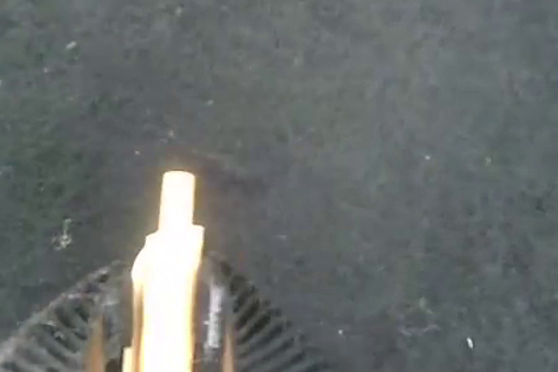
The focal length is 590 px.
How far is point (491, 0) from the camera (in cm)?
11.8
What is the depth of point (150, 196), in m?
0.122
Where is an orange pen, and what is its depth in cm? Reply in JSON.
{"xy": [160, 341], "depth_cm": 11.6}
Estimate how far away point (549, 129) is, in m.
0.123
